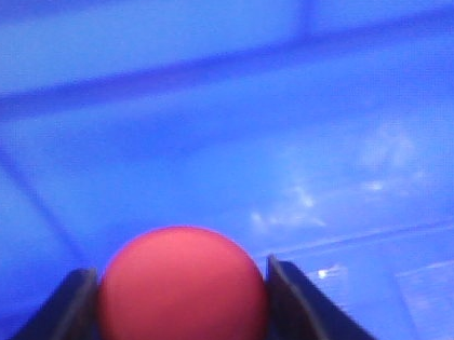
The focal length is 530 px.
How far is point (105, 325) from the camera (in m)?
0.100
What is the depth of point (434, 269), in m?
0.214
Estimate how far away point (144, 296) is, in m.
0.101
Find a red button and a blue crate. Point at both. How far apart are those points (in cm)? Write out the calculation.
Red button: pixel (183, 302), depth ≈ 10.0 cm
Blue crate: pixel (58, 86), depth ≈ 10.7 cm
Gap in the image plane ≈ 4.9 cm
Depth gap = 10.7 − 10.0 = 0.7 cm
Straight-line distance = √(gap in the image plane² + depth gap²) = √(4.9² + 0.7²) = 4.9 cm
